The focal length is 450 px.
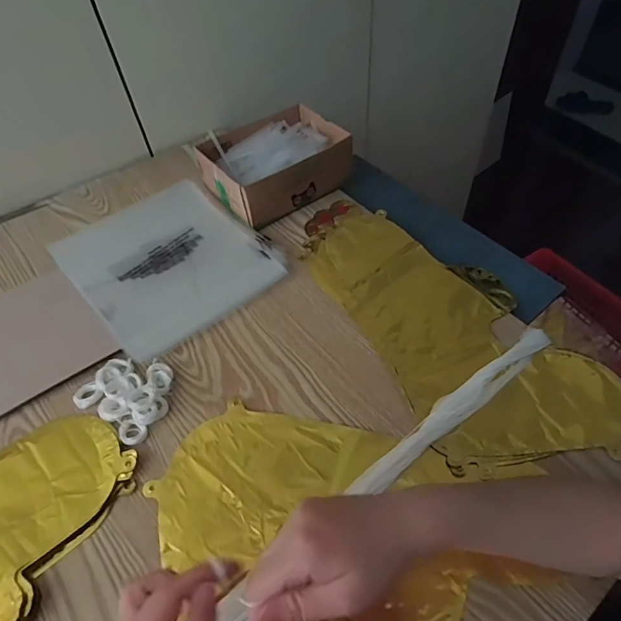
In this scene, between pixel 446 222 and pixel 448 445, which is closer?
pixel 448 445

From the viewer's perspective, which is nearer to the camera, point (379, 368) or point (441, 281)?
point (379, 368)

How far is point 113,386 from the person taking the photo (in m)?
0.473

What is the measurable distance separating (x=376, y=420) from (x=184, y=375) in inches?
8.27

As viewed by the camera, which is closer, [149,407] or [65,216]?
[149,407]

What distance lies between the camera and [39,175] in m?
0.702

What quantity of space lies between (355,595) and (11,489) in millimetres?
346

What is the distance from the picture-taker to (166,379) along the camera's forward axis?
0.486m

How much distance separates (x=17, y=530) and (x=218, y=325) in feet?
0.864

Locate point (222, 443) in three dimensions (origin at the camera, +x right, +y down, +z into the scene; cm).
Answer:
(-8.5, 13.1, 44.3)

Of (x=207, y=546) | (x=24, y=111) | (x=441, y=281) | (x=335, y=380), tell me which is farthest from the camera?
(x=24, y=111)

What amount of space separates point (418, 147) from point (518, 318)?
106.8 centimetres

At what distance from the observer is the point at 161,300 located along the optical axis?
0.559m

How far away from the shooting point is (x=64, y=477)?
430 millimetres

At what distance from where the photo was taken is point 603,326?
941mm

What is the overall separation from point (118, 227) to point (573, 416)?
0.593 m

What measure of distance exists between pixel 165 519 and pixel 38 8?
0.605 meters

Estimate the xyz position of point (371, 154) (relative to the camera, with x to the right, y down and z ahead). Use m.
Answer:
(0.141, -0.348, 1.044)

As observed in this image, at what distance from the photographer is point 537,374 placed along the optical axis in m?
0.461

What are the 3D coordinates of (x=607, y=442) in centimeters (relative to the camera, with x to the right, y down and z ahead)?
(29.7, 13.2, 42.1)

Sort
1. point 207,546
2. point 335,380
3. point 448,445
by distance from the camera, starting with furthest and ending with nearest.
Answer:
point 335,380
point 448,445
point 207,546

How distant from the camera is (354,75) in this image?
0.969 m

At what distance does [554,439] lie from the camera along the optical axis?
0.422 m
